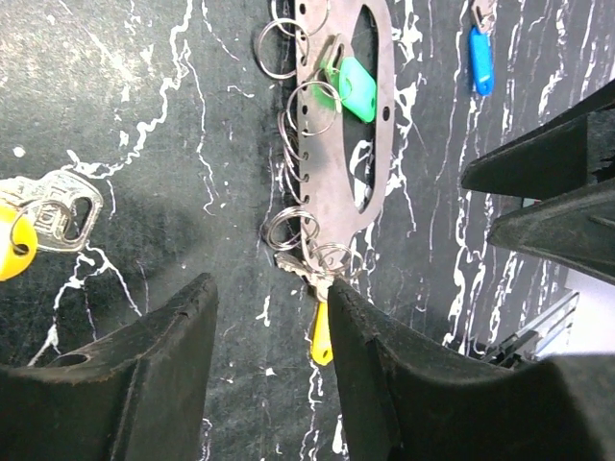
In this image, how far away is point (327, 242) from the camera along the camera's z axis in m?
0.21

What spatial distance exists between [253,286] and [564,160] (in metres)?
0.16

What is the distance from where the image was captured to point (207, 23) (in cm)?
15.0

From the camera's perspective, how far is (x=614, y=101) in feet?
0.61

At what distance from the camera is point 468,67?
0.30 metres

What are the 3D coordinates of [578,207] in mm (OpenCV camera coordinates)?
(103, -9, 165)

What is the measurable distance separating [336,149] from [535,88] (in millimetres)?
290

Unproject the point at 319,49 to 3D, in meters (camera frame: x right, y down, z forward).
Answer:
(0.005, -0.081, 0.186)

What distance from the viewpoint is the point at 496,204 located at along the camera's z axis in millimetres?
386

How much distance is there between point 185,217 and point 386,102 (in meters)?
0.14

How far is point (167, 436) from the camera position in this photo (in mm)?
82

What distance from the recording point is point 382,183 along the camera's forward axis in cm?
24.6

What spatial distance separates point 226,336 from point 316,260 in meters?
0.06

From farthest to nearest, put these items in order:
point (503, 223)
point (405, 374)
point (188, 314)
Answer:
1. point (503, 223)
2. point (188, 314)
3. point (405, 374)

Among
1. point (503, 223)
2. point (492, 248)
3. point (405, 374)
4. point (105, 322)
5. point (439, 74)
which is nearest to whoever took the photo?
point (405, 374)

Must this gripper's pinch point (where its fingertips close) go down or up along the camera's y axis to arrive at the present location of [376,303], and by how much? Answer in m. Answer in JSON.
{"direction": "down", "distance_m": 0.029}

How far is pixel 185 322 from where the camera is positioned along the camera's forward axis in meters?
0.10

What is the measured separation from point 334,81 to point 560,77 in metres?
0.36

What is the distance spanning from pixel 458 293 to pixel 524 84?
191 mm

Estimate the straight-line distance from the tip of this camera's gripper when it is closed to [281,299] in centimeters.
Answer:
6.0

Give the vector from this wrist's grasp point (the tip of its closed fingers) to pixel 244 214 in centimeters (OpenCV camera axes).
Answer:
(-1.4, -2.6, 3.1)

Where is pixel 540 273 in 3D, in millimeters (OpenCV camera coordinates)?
(292, 54, 541)

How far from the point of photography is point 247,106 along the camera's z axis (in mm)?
170

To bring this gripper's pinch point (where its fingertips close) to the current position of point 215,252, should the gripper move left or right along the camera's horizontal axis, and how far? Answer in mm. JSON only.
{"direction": "left", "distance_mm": 25}

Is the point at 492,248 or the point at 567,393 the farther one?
the point at 492,248

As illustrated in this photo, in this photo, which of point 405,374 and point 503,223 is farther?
point 503,223

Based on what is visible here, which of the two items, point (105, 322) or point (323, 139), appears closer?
point (105, 322)
